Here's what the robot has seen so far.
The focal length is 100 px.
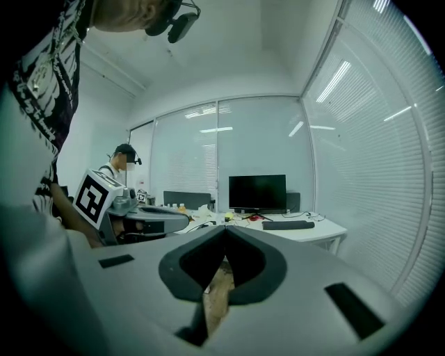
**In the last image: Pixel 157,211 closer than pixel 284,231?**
yes

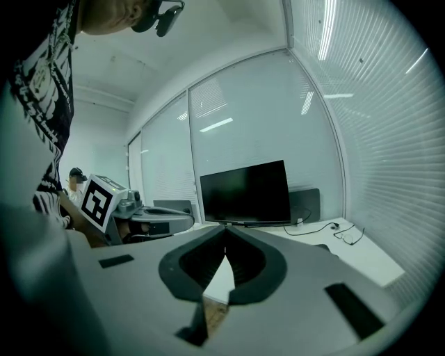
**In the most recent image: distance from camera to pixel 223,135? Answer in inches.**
about 35.1 inches

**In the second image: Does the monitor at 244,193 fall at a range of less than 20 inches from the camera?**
no

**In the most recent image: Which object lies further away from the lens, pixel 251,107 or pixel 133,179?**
pixel 133,179

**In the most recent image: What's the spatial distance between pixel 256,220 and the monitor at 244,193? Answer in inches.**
about 7.3 inches

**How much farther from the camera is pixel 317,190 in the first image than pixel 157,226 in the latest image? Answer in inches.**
34.3 inches

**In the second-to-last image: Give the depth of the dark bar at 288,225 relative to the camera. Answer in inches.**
about 30.9 inches

